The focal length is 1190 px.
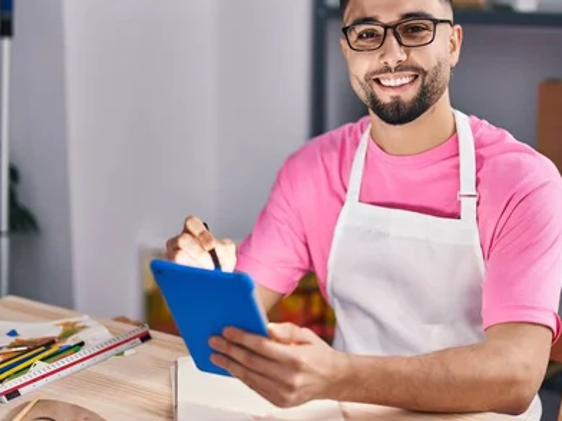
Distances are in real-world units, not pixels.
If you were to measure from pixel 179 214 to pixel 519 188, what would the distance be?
1868 mm

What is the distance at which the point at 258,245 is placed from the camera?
204 cm

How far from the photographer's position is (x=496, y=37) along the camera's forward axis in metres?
3.12

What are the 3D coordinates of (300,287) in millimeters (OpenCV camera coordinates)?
(51, 204, 3160)

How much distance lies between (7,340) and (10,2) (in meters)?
1.42

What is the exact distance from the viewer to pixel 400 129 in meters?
1.94

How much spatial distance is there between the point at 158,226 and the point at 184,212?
0.12 meters

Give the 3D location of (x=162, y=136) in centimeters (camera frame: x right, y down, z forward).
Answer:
(-34, -21, 345)

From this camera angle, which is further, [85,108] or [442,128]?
[85,108]

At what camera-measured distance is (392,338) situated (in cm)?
194

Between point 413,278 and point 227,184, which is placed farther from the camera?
point 227,184

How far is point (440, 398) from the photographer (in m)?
1.56

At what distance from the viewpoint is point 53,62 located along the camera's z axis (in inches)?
124

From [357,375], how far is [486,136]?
1.87 feet

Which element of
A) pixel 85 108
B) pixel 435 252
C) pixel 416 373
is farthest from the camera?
pixel 85 108

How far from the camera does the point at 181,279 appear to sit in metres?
1.42

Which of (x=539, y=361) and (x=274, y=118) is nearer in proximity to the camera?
(x=539, y=361)

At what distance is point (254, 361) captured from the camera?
1464mm

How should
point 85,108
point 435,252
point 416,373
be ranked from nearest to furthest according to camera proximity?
point 416,373
point 435,252
point 85,108

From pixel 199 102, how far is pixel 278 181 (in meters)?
1.52

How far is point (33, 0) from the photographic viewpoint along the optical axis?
315 cm

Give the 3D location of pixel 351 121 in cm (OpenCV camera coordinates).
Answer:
(20, -25, 333)

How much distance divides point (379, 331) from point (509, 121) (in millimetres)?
1324
